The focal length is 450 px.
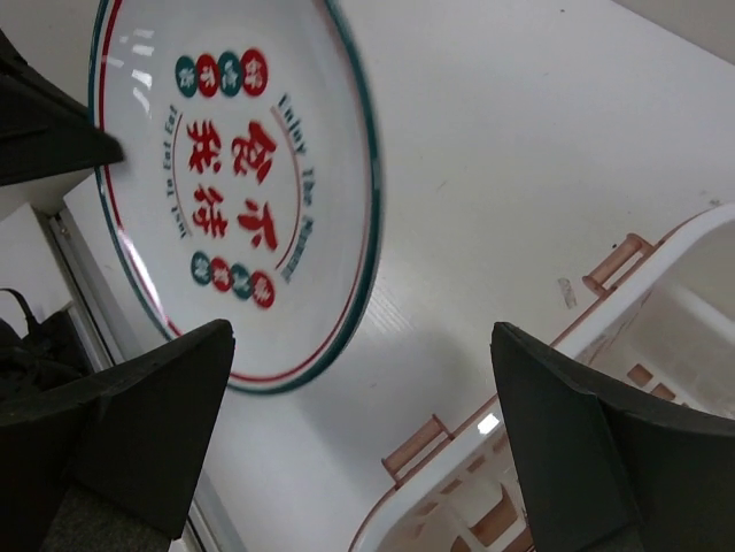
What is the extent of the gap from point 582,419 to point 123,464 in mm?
88

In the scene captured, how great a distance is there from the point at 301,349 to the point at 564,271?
0.326m

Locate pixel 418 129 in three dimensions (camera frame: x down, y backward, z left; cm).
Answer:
(-16.9, -53.2, -4.8)

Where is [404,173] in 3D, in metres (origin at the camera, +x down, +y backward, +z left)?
(-0.113, -0.514, -0.031)

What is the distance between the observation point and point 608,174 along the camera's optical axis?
1.512 ft

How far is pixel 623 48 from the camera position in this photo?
512 mm

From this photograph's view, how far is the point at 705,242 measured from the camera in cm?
26.7

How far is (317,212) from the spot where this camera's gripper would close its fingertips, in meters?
0.053

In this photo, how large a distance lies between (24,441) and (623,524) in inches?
3.54

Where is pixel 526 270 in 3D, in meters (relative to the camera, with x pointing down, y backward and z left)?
(-0.002, -0.443, -0.147)

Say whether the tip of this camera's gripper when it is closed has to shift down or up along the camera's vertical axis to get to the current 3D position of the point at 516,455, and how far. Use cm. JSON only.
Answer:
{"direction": "down", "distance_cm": 3.0}

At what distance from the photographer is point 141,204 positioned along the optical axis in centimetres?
24.2

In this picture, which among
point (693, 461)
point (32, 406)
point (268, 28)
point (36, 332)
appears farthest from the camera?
point (36, 332)

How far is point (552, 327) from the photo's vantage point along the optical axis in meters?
0.419

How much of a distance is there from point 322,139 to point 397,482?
19.7 cm

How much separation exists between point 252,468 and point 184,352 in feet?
1.209

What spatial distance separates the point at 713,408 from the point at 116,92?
0.463 metres

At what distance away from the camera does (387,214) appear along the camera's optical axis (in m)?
0.500

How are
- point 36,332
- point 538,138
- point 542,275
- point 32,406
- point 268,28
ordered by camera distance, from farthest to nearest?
1. point 36,332
2. point 538,138
3. point 542,275
4. point 268,28
5. point 32,406

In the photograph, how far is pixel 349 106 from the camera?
14.7cm

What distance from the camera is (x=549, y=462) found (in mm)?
98

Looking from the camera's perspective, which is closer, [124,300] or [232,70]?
[232,70]

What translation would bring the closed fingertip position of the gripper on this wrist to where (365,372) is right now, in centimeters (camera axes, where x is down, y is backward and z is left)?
(7.8, -29.3, 0.6)

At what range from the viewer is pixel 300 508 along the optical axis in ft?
1.343

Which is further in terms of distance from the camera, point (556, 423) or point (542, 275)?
point (542, 275)

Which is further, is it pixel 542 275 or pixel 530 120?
pixel 530 120

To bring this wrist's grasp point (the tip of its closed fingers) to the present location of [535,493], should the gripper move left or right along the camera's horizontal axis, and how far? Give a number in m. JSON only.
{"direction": "right", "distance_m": 0.043}
